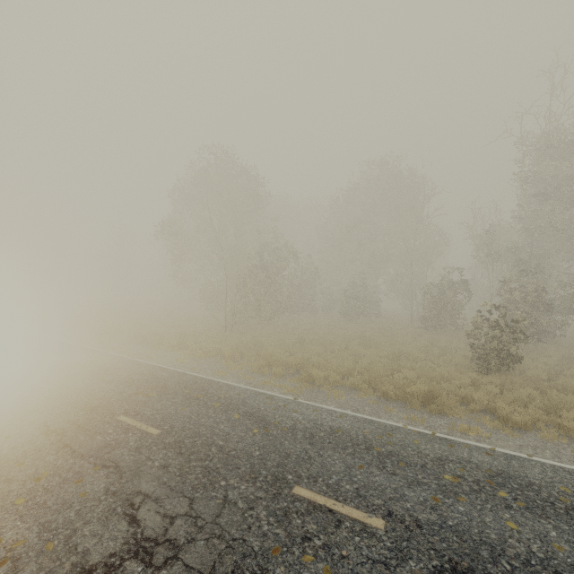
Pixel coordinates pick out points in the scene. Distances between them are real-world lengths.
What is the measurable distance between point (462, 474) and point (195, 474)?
5.09m

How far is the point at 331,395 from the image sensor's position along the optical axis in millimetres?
9664

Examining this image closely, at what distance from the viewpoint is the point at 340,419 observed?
304 inches

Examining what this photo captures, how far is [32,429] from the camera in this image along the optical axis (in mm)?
6648

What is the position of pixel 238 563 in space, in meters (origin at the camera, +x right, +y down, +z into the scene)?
(-0.63, 3.55, 3.68)

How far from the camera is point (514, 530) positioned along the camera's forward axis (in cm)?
429

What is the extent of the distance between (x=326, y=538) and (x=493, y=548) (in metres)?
2.31

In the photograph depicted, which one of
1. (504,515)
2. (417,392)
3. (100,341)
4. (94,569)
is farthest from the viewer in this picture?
(100,341)

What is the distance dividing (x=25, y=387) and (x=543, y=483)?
13.5 m

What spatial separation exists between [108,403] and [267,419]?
456 centimetres

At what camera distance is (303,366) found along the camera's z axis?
12289 millimetres

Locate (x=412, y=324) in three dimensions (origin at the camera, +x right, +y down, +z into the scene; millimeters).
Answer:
(10946, 3256, 25109)

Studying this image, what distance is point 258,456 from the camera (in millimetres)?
5883

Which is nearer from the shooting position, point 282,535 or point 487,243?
point 282,535

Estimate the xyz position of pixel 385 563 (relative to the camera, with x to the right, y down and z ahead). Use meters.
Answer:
(1.27, 3.59, 3.72)

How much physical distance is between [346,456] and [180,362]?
9125mm

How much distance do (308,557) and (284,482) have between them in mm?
1394

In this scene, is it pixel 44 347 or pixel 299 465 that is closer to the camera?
pixel 299 465

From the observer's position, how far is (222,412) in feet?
25.5

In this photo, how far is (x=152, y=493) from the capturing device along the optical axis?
4.80m

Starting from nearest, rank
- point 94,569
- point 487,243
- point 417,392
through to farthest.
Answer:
point 94,569 < point 417,392 < point 487,243

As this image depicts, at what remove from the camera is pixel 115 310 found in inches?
1110

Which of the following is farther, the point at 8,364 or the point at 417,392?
the point at 8,364
